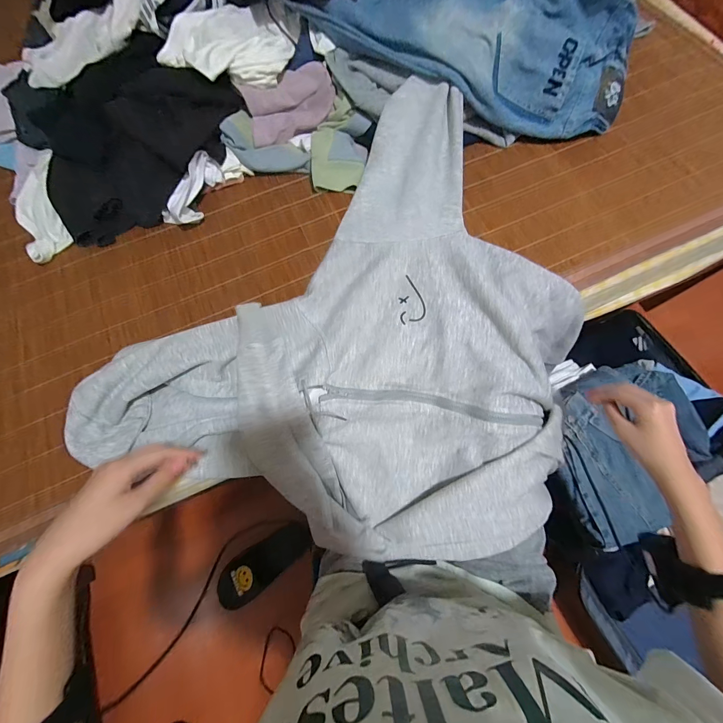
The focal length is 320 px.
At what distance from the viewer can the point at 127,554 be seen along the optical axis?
2.714 ft

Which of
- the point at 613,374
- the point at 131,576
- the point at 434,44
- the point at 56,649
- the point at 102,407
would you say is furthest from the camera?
the point at 131,576

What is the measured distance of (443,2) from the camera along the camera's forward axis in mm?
512

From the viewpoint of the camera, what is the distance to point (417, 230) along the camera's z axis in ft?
1.640

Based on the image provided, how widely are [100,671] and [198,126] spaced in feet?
3.777

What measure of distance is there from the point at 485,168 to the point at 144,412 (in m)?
0.680

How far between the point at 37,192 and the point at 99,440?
0.475 metres

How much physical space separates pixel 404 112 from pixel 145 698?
1.273 m

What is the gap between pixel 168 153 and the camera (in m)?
0.523

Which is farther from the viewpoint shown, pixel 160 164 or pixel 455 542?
pixel 160 164

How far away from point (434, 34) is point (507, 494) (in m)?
0.706

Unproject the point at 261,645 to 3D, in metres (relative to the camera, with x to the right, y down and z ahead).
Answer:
(-0.233, 0.663, 0.748)

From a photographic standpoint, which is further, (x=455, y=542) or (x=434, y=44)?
(x=434, y=44)

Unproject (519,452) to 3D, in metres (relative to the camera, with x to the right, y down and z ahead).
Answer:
(0.211, 0.122, 0.428)

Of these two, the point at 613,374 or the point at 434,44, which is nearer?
the point at 434,44

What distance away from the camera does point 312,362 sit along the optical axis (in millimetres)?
429

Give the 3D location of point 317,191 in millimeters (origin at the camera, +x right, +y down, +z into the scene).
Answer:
(-78, -299, 564)

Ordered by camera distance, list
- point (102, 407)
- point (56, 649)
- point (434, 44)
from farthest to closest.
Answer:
point (434, 44)
point (102, 407)
point (56, 649)

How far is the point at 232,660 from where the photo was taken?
741 millimetres

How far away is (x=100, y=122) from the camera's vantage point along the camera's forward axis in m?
0.507

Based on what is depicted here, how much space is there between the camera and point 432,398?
470mm

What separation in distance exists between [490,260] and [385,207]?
0.188m

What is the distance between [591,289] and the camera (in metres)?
0.490
